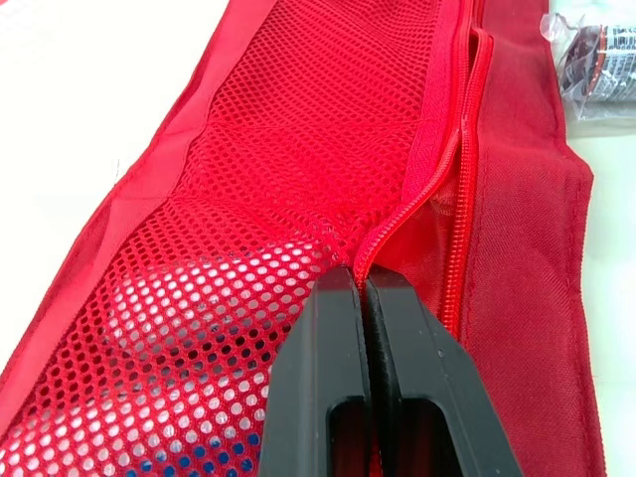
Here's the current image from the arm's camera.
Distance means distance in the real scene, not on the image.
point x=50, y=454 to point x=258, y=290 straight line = 63 millimeters
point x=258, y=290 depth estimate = 106 millimeters
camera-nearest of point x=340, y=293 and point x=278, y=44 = Point x=340, y=293
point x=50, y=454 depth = 93 millimeters
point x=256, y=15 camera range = 192 millimeters
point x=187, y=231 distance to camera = 126 millimeters
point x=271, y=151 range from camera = 140 millimeters
